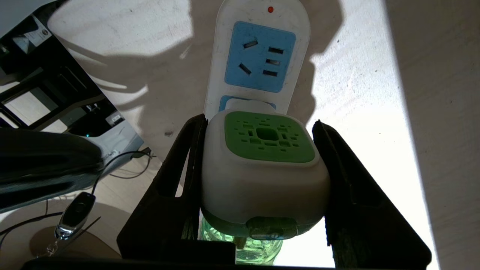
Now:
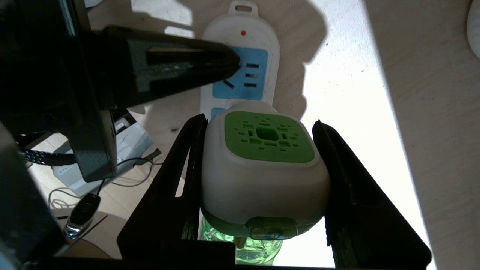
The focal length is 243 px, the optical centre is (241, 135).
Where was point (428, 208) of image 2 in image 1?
[436, 215]
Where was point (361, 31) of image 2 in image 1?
[376, 27]
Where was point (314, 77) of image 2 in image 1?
[324, 77]
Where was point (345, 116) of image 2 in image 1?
[354, 120]
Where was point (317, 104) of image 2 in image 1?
[327, 105]
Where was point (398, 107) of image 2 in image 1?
[412, 110]
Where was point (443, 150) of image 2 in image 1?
[457, 156]
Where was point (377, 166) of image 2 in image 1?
[386, 172]
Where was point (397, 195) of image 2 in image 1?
[405, 201]
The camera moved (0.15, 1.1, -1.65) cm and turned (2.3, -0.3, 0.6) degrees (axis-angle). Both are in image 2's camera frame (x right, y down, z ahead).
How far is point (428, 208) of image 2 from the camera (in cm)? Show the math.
Same point in image 1: (436, 215)
Lens distortion: small
Without the rotation = (436, 215) rotated by (-2.3, 0.3, -0.6) degrees = (442, 224)
Disparity in y = 224 - 208 = 16 px
Pixels from centre = 224 - 135 = 89 px
Depth = (focal length · move down - pixels from centre · move ahead) / disparity = (243 · 1.1 - 89 · (-1.65)) / 16 = (267.3 - (-146.85)) / 16 = 414.15 / 16 = 25.9 cm
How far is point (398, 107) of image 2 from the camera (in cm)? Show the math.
Same point in image 1: (412, 110)
Lens distortion: small
Without the rotation = (412, 110) rotated by (-2.3, 0.3, -0.6) degrees = (413, 118)
Disparity in x = 413 - 398 = 15 px
Pixels from centre = 413 - 241 = 172 px
Depth = (focal length · move right - pixels from centre · move ahead) / disparity = (243 · 0.15 - 172 · (-1.65)) / 15 = (36.45 - (-283.8)) / 15 = 320.25 / 15 = 21.4 cm
